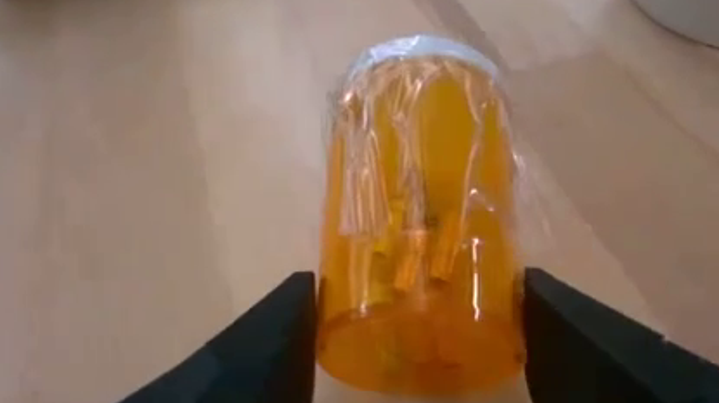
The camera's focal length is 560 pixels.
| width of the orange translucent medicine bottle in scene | 3.5cm |
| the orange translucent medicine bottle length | 7.4cm |
